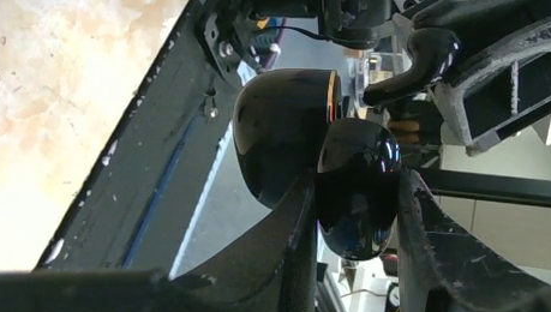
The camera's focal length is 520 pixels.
1. Could you estimate how far pixel 60,73 is from the camera (mm)? Leave out the unit.
292
2. Which of pixel 57,125 and pixel 142,234 is at the front, depth-wise?
pixel 57,125
3. whether pixel 351,223 is farther from the viewer than pixel 191,51
no
4. Distance between pixel 130,183 and pixel 142,234 please
Measure in mm. Leave out the unit.
39
